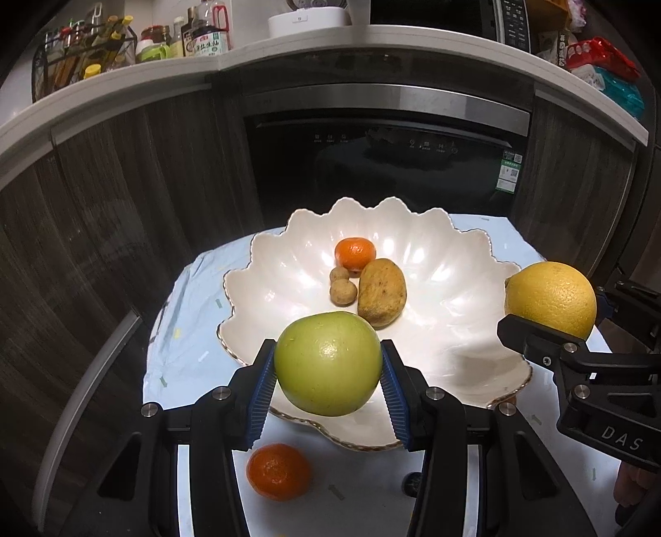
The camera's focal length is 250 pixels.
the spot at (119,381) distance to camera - 318 mm.
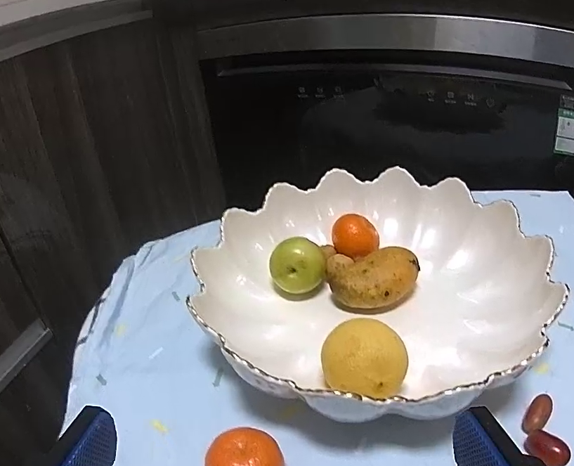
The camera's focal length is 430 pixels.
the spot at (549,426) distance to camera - 231 mm.
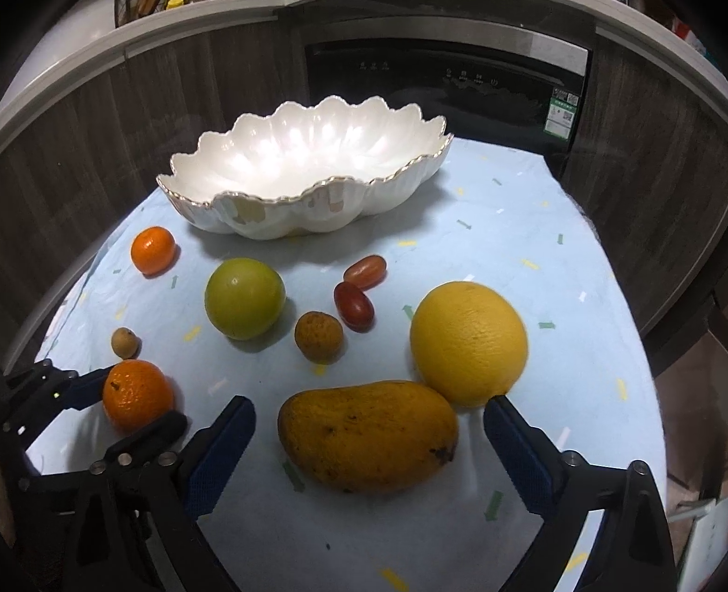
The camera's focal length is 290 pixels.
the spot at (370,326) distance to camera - 168 mm.
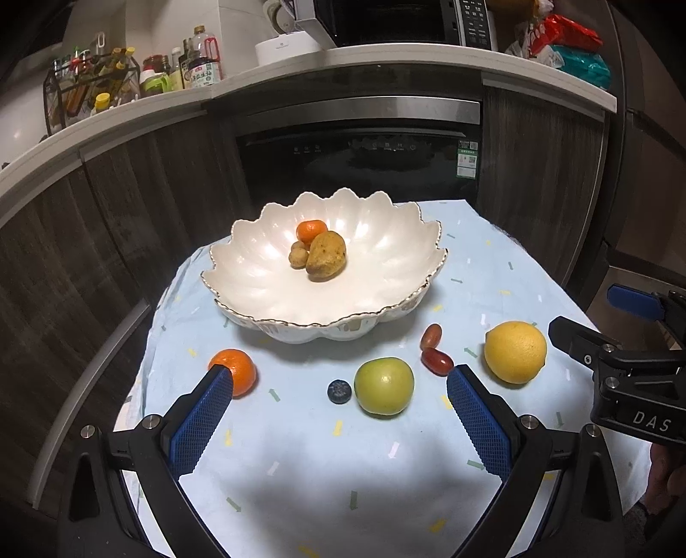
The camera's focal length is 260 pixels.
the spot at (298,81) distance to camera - 437 mm.
